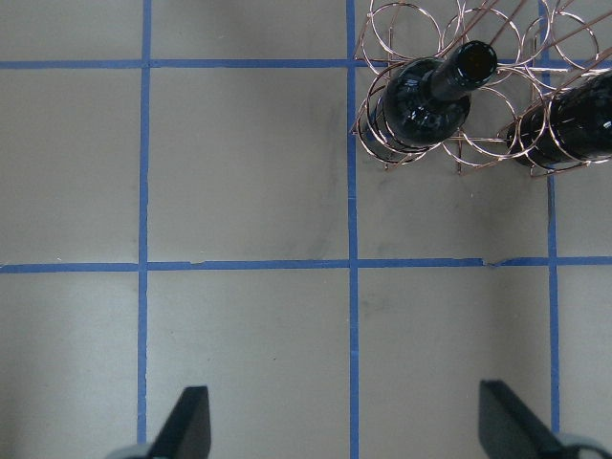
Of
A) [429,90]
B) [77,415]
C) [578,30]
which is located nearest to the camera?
[429,90]

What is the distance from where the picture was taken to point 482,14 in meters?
0.53

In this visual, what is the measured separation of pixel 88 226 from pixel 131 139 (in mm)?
113

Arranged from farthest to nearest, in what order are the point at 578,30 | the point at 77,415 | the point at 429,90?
the point at 578,30
the point at 77,415
the point at 429,90

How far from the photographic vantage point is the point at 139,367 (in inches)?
20.03

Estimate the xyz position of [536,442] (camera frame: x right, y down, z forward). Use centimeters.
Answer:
(5.6, 5.4, 11.0)

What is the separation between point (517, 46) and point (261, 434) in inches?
21.75

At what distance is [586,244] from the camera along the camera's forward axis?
20.76 inches

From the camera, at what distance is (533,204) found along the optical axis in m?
0.53

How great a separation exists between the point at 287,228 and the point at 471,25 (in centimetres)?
32.4

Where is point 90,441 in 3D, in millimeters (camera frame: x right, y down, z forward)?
(-254, 247, 504)

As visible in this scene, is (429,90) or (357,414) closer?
(429,90)

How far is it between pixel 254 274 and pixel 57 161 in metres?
0.27

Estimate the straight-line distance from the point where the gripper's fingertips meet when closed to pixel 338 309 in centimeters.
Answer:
36.0

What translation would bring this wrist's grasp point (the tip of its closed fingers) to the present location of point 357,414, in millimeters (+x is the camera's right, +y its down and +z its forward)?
(42, 159, 354)

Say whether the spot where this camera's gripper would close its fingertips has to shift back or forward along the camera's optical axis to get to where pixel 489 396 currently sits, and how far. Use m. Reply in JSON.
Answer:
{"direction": "back", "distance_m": 0.022}

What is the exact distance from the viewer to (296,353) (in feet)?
1.69

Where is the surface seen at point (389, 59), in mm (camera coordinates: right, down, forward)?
(93, -199, 527)

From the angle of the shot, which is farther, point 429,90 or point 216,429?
point 216,429

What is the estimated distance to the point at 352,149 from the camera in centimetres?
52.4

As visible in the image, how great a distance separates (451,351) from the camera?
1.702ft

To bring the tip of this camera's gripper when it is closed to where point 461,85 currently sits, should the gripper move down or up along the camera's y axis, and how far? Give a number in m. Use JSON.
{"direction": "up", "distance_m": 0.149}

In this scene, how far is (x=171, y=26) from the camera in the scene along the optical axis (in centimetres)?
52.3

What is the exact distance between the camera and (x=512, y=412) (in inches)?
4.83

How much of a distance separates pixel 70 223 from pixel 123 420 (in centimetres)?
23.6

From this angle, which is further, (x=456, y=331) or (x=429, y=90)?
(x=456, y=331)

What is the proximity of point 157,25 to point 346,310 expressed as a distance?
0.40 metres
